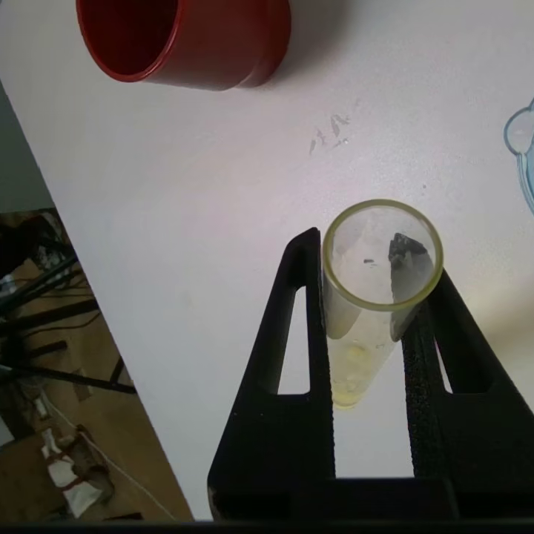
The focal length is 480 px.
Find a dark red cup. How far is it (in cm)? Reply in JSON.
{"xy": [183, 37], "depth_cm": 22.0}
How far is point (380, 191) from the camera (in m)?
0.275
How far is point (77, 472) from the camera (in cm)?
203.0
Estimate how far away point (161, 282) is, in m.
0.397
